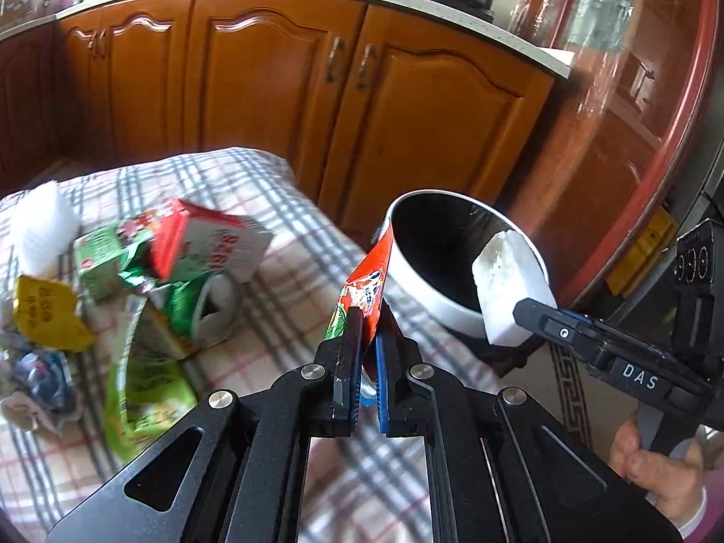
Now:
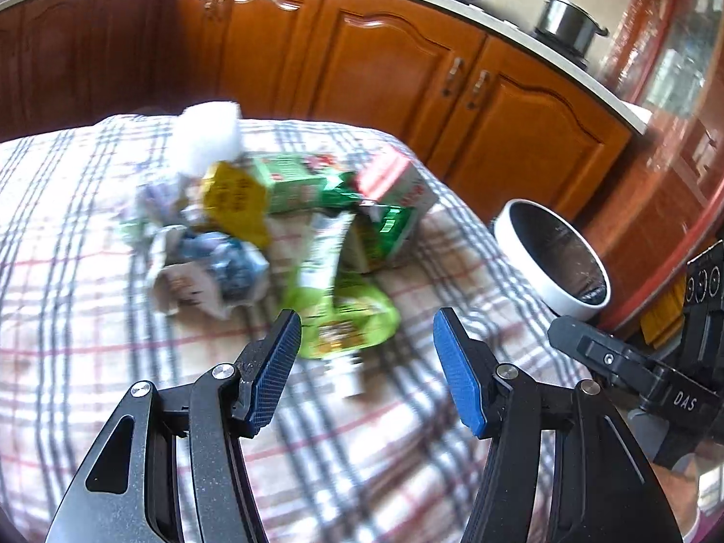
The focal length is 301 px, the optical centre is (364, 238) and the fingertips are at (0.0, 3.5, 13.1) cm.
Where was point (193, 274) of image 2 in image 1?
[23, 401]
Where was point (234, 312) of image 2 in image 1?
[65, 428]
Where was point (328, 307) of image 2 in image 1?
[125, 422]
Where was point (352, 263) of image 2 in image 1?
[165, 351]
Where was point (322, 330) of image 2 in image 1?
[132, 443]
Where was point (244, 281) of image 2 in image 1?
[62, 399]
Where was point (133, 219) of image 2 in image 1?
out of view
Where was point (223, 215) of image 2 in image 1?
[38, 329]
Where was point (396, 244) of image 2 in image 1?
[194, 324]
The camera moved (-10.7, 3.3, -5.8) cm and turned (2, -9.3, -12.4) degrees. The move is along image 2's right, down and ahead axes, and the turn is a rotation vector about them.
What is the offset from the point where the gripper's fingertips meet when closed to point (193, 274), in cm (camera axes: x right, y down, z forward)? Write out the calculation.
Same point in image 1: (23, 401)
Lens distortion: too large to triangulate
Estimated depth ≈ 14.7 cm
Right of the camera ≈ -9.5 cm
Down from the camera ≈ 2.0 cm
Offset = (right, down, depth) - fingertips = (-9.5, 2.0, 14.7) - (0.0, 3.5, 13.1) = (-9.5, -1.5, 1.6) cm
Would the fingertips close on that exact spot? no
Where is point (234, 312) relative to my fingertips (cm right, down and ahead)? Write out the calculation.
Same point in image 1: (65, 428)
Lens distortion: too large to triangulate
Estimated depth ≈ 17.5 cm
Right of the camera ≈ -8.3 cm
Down from the camera ≈ 4.8 cm
Offset = (right, down, depth) - fingertips = (-8.3, 4.8, 17.5) - (0.0, 3.5, 13.1) = (-8.3, 1.3, 4.4) cm
Would the fingertips close on that exact spot? no
